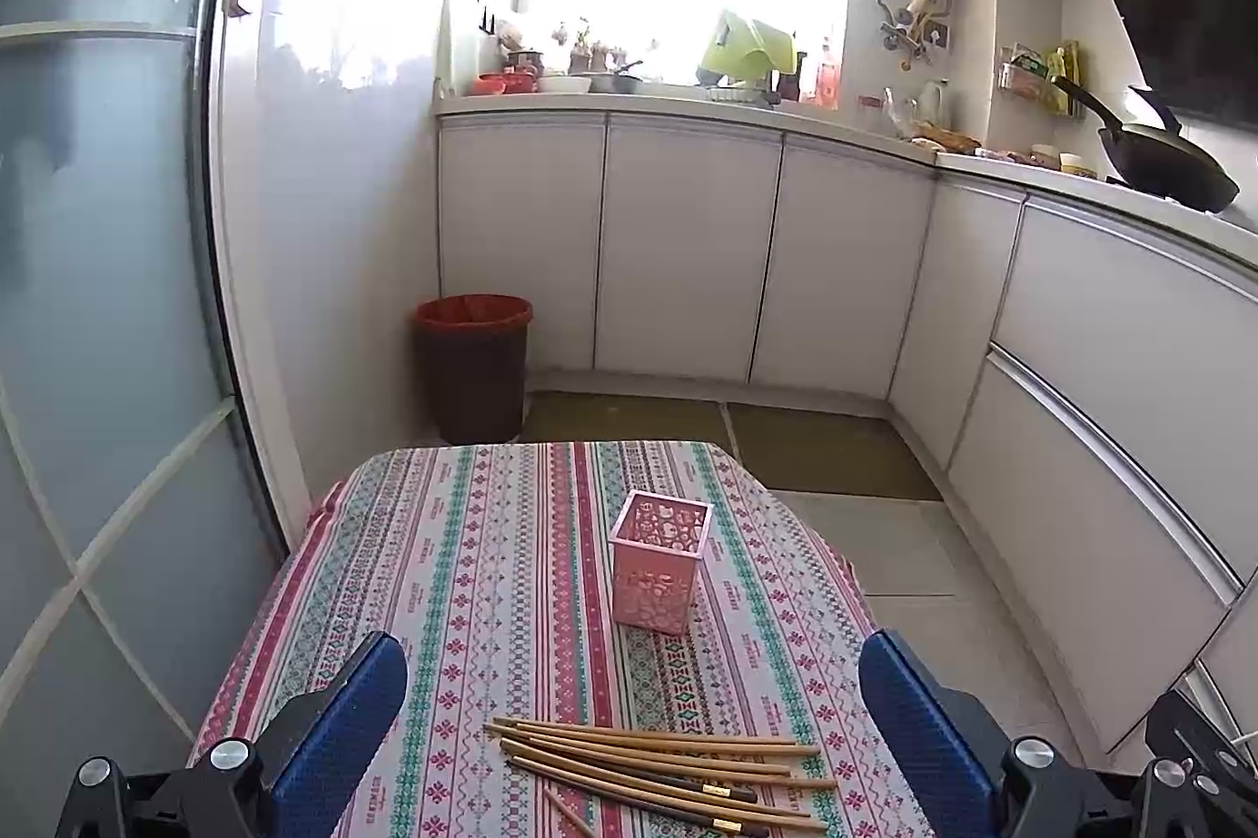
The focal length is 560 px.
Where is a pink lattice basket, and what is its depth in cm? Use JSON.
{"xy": [653, 584], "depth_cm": 47.7}
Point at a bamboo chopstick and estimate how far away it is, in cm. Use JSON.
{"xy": [507, 744], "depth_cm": 39.1}
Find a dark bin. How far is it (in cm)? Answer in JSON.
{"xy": [466, 338], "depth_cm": 108.5}
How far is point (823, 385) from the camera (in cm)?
145.8
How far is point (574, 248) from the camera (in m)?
1.26
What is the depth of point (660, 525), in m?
0.52
